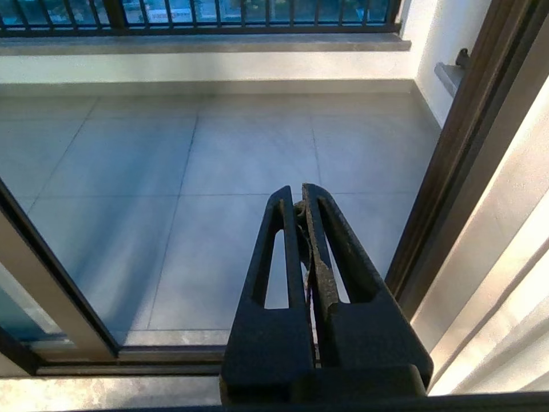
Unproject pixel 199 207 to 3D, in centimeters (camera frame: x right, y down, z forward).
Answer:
(-30.9, 0.6, 148.8)

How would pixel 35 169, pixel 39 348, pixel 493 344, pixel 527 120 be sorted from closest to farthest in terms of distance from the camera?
pixel 527 120 < pixel 493 344 < pixel 39 348 < pixel 35 169

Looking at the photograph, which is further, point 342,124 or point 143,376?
point 342,124

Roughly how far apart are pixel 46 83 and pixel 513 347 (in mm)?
2352

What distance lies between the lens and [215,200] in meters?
1.514

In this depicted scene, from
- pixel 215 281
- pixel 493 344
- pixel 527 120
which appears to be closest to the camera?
pixel 527 120

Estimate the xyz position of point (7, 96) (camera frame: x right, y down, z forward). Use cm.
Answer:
(-150.9, -61.5, 203.3)

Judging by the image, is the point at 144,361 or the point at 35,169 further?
the point at 35,169

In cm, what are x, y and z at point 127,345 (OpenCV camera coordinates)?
(-44.7, 42.1, 109.6)

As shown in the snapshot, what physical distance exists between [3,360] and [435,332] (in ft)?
3.457

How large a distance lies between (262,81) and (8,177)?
1.330m

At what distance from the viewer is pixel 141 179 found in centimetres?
158.8

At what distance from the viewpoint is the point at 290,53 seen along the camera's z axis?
77.04 inches

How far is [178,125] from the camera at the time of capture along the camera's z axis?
1866mm

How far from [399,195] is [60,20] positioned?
1902mm

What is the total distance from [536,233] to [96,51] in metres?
2.069

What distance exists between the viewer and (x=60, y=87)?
6.631 ft

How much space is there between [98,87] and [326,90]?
4.205 feet

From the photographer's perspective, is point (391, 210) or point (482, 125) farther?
point (391, 210)

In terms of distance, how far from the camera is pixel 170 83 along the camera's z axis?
6.696 ft

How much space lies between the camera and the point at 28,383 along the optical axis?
3.246ft

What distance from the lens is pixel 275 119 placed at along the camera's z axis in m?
1.909

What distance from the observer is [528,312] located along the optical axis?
496 mm
